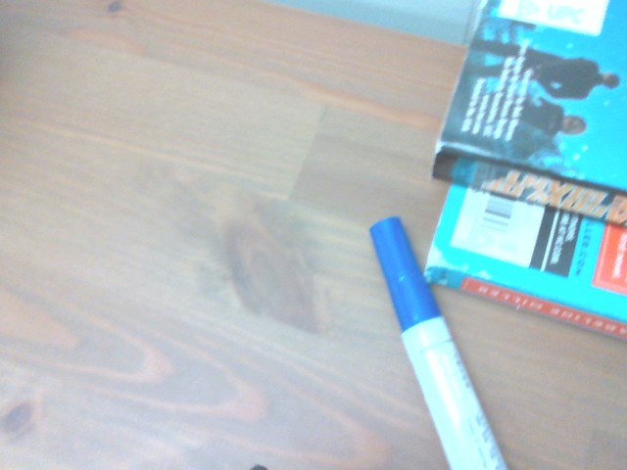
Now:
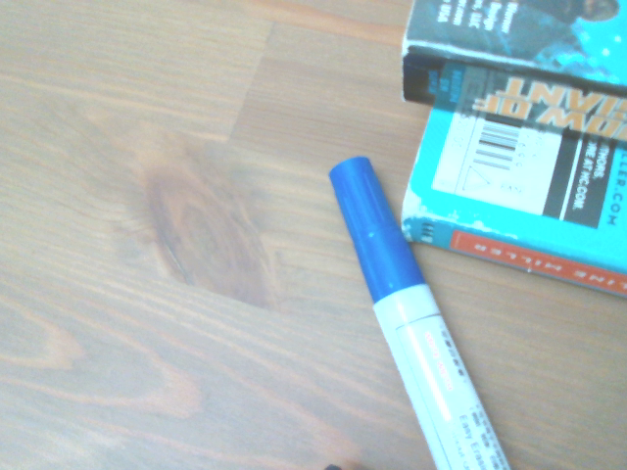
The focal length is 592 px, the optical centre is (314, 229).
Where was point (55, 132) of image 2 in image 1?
[151, 189]
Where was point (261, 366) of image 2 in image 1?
[313, 379]
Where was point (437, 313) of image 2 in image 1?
[450, 340]
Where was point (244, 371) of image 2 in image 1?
[300, 382]
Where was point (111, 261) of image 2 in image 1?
[196, 293]
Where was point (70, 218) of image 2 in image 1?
[163, 258]
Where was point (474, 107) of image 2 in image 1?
[482, 186]
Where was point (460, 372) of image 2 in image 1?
[467, 385]
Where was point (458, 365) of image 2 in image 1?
[465, 380]
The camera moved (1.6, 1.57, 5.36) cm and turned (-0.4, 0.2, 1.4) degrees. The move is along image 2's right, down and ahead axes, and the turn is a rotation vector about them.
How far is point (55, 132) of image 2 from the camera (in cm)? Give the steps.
In image 1: (151, 189)
Lens distortion: small
Corrected for the turn = (151, 189) rotated by (0.4, -0.2, -1.4) degrees = (148, 189)
Disparity in x = 148 - 55 = 93 px
Pixels from centre = 148 - 314 = -166 px
Depth = (focal length · move right - pixels from centre · move ahead) / disparity = (592 · 1.6 - (-166) · 5.36) / 93 = (947.2 - (-889.76)) / 93 = 1836.96 / 93 = 19.8 cm
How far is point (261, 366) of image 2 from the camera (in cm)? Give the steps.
In image 1: (313, 379)
Lens distortion: small
Corrected for the turn = (313, 379) rotated by (0.4, -0.2, -1.4) degrees = (315, 375)
Disparity in x = 315 - 261 = 54 px
Pixels from centre = 315 - 314 = 1 px
Depth = (focal length · move right - pixels from centre · move ahead) / disparity = (592 · 1.6 - 1 · 5.36) / 54 = (947.2 - 5.36) / 54 = 941.84 / 54 = 17.4 cm
